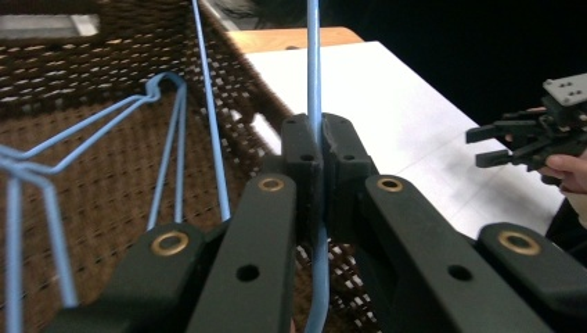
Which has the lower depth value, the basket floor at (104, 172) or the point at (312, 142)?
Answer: In the depth comparison of the basket floor at (104, 172) and the point at (312, 142), the closer one is the point at (312, 142).
